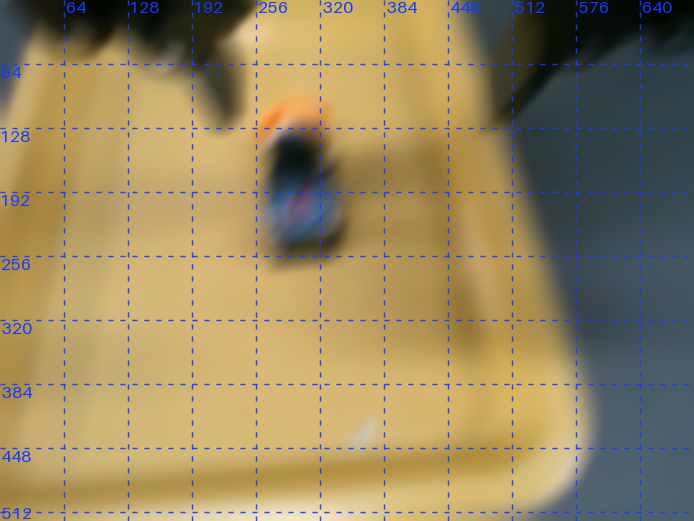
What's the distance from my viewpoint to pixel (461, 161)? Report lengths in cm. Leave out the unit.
22.4

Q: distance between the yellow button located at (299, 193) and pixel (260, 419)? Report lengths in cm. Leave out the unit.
10.6

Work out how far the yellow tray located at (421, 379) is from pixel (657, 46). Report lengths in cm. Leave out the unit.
14.7

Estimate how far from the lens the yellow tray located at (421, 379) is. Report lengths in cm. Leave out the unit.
19.3

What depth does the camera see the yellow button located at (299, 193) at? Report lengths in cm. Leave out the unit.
20.1

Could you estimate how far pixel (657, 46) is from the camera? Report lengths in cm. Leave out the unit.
10.1

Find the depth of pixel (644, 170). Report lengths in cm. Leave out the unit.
24.2

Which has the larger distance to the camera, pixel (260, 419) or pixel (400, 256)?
pixel (400, 256)

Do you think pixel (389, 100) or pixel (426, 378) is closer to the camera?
pixel (426, 378)

